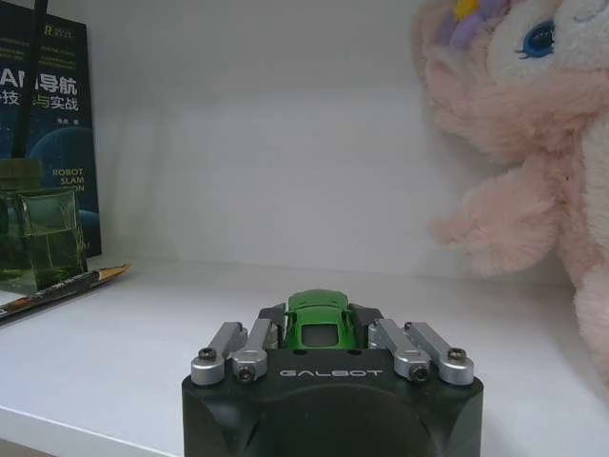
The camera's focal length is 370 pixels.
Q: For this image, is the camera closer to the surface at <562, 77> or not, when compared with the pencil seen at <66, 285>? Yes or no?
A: yes
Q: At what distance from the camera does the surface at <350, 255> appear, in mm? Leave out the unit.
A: 350
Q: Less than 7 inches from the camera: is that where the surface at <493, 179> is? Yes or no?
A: no
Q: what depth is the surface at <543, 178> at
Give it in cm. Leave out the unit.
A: 21.9
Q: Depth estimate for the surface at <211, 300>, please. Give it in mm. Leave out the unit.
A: 295
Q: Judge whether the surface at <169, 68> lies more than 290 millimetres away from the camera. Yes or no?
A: yes
